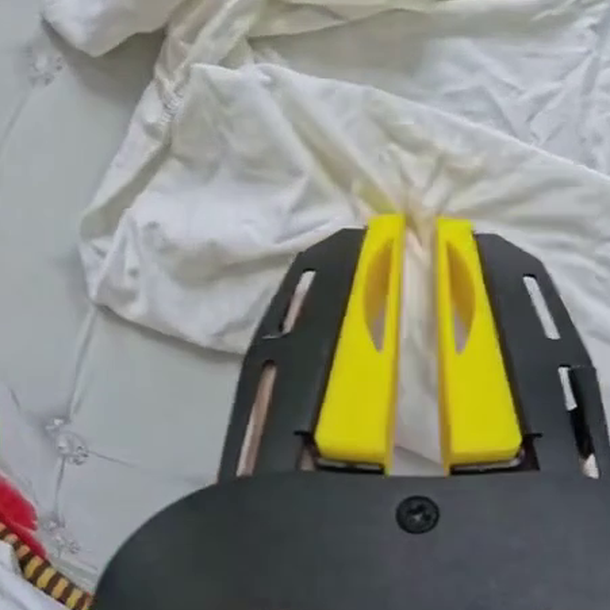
Tell me the distance between the camera and the point at <203, 440>.
(A) 0.423 m
(B) 0.920 m
(C) 0.195 m
Answer: (C) 0.195 m
Of the two, the point at <130, 455> and the point at <277, 418>, which is closest to the camera?
(A) the point at <277, 418>
(B) the point at <130, 455>
Answer: (A) the point at <277, 418>
which of the point at <244, 421> and the point at <376, 54> does the camera see from farther away
(A) the point at <244, 421>
(B) the point at <376, 54>
Answer: (B) the point at <376, 54>
